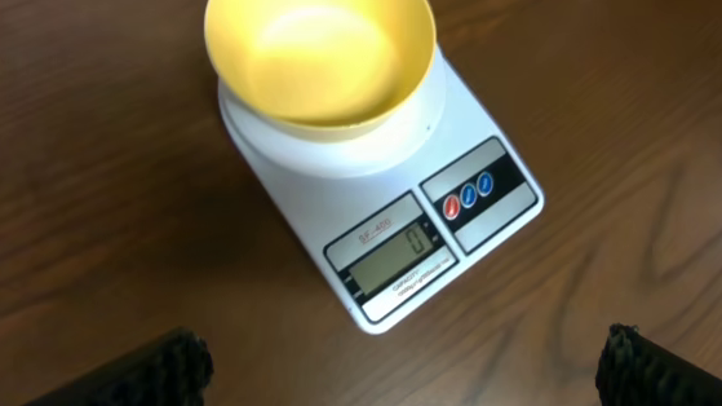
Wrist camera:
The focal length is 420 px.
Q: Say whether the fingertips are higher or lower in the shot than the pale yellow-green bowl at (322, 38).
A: Lower
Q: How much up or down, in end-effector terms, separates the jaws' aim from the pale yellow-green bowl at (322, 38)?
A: Up 52 millimeters
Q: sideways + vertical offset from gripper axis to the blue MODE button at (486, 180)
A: Right 53 millimeters, then down 35 millimeters
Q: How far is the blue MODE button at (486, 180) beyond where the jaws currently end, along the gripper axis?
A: Approximately 188 millimeters
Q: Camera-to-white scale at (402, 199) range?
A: Approximately 263 millimeters
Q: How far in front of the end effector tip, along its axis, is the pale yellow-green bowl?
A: Approximately 211 millimeters
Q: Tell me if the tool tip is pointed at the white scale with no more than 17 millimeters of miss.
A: No
